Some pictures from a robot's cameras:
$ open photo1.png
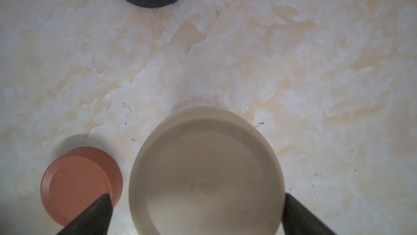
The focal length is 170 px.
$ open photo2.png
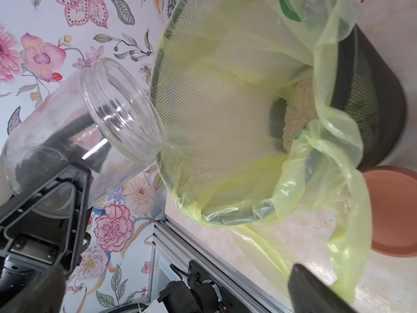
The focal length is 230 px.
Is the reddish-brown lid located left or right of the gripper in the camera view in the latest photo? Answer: right
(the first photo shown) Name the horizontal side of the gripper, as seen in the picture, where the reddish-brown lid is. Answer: left
